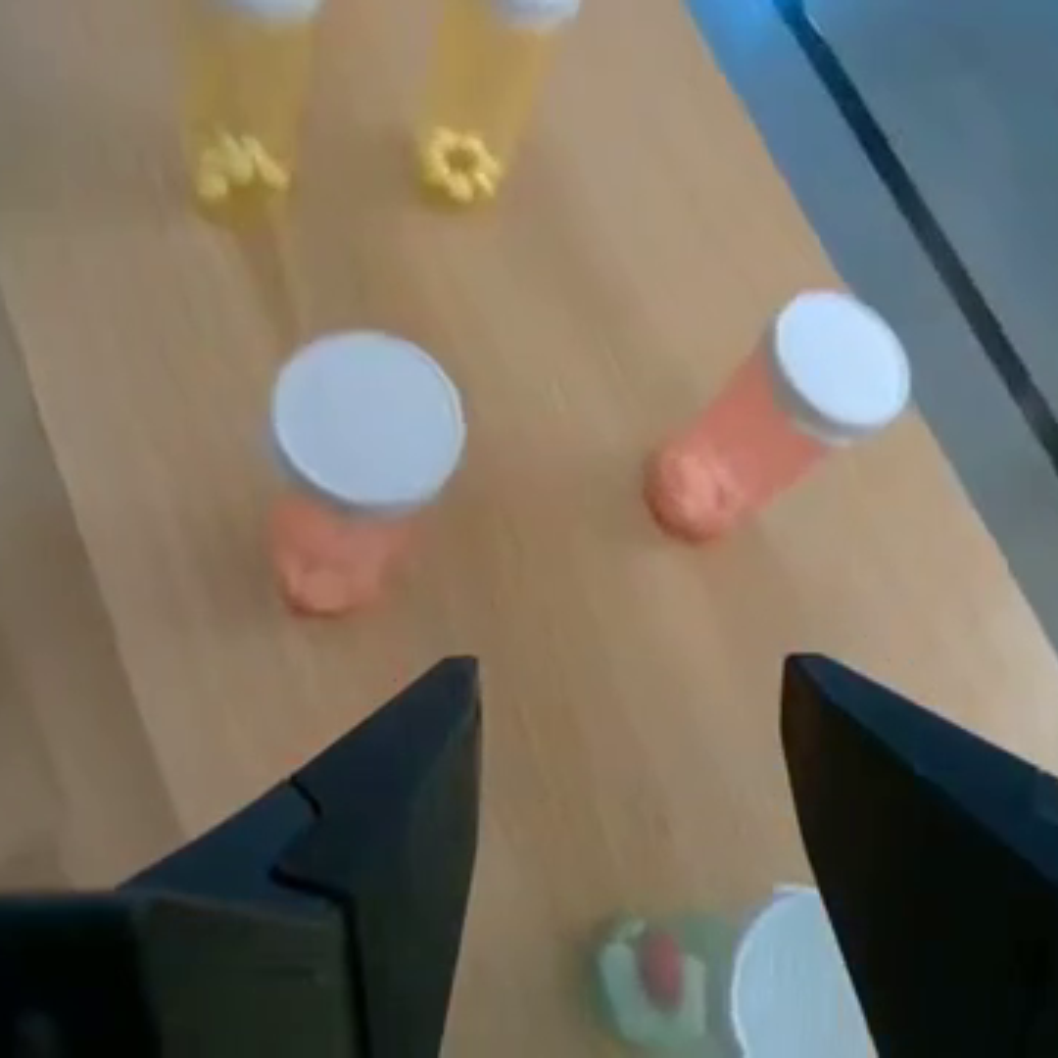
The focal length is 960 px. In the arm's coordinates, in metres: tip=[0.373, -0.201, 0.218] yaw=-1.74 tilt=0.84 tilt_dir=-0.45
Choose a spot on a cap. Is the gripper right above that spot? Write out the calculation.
Cap: at (365, 401)
Where the gripper would land: (483, 801)
Gap right in the picture ≈ -0.035 m
Gap up in the picture ≈ 0.042 m
Picture right, in the arm's axes = (cos(yaw), sin(yaw)) = (cos(-1.74), sin(-1.74)) = (-0.168, -0.986)
Picture up, in the arm's axes = (-sin(yaw), cos(yaw)) = (0.986, -0.168)
Move = gap right × picture right + gap up × picture up = -0.035 × (-0.168, -0.986) + 0.042 × (0.986, -0.168) = (0.047, 0.027) m
New position = tip + move = (0.373, -0.201) + (0.047, 0.027) = (0.420, -0.174) m
Length of the move = √(0.047² + 0.027²) = 0.054 m
Lined up (within 0.02 m)? 0.054 ≥ 0.02, so no
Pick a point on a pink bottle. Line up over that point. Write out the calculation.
Pink bottle: at (815, 392)
Where the gripper would land: (483, 801)
Gap right in the picture ≈ 0.039 m
Gap up in the picture ≈ 0.058 m
Picture right, in the arm's axes = (cos(yaw), sin(yaw)) = (cos(-1.74), sin(-1.74)) = (-0.168, -0.986)
Picture up, in the arm's axes = (-sin(yaw), cos(yaw)) = (0.986, -0.168)
Move = gap right × picture right + gap up × picture up = 0.039 × (-0.168, -0.986) + 0.058 × (0.986, -0.168) = (0.051, -0.048) m
New position = tip + move = (0.373, -0.201) + (0.051, -0.048) = (0.424, -0.249) m
Length of the move = √(0.051² + (-0.048)²) = 0.070 m
Lined up before moving (within 0.02 m)? 0.070 ≥ 0.02, so no
